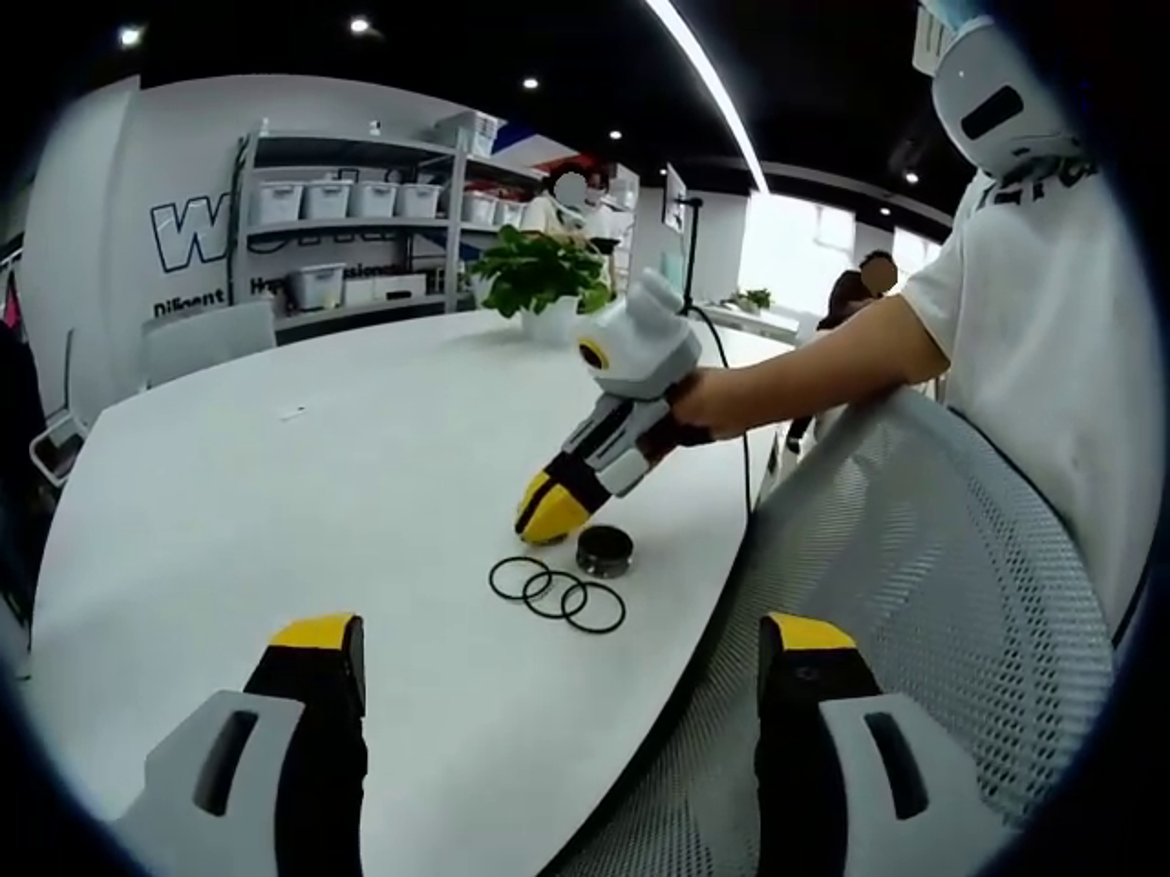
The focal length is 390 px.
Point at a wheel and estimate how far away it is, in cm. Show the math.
Location: (604, 547)
Edge pixels: (578, 544), (629, 558)
Size in the image = √((629 - 578)² + (558 - 544)²) = 53 px
True size ≈ 3.9 cm
Distance = focal length · true size / size in the image = 390 · 3.9 / 53 = 28.7 cm
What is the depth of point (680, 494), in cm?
38.4
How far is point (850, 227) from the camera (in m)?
3.81
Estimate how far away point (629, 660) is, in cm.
20.8
